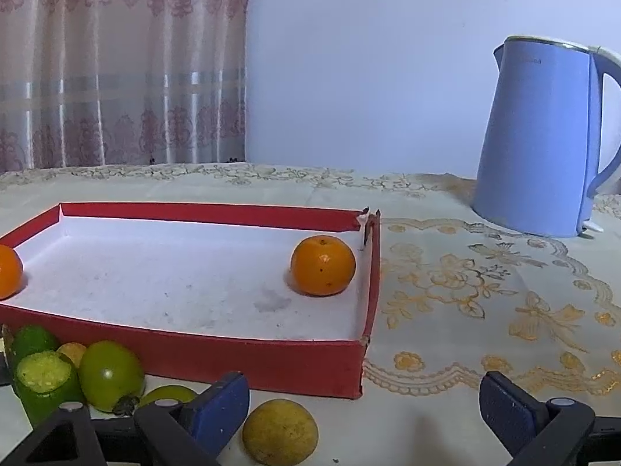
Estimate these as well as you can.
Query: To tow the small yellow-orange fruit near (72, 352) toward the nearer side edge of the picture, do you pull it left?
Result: yes
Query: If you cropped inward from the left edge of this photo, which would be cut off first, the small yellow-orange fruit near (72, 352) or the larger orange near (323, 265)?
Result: the small yellow-orange fruit
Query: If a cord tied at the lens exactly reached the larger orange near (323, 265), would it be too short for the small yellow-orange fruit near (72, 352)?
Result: no
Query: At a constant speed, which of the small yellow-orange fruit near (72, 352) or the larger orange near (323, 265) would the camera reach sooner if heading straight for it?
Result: the small yellow-orange fruit
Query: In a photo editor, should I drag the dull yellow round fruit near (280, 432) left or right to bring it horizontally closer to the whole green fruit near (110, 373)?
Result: left
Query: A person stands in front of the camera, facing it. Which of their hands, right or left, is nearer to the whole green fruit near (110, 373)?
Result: right
